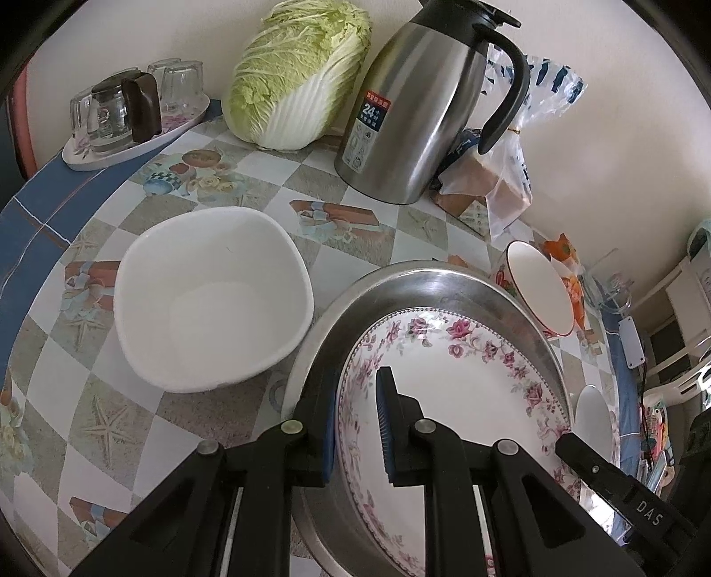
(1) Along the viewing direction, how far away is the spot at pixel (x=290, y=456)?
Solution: About 6.8 cm
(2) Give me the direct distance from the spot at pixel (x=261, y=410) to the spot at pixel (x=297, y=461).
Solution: About 10.7 cm
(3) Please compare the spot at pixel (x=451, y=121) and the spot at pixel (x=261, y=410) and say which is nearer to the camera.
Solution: The spot at pixel (x=261, y=410)
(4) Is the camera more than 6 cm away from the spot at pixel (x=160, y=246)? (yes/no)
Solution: Yes
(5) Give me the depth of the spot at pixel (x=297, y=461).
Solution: About 6.7 cm
